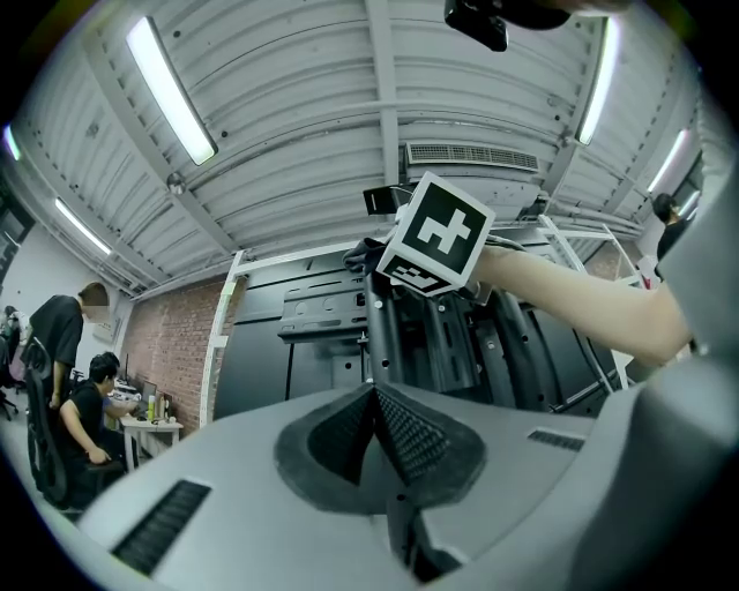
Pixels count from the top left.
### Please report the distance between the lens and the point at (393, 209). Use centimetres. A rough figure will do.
The camera is 59 centimetres from the point at (393, 209).

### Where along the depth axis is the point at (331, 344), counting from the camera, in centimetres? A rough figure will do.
That's 40 centimetres.

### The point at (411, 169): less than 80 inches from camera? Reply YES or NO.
YES

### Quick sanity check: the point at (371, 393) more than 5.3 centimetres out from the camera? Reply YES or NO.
YES

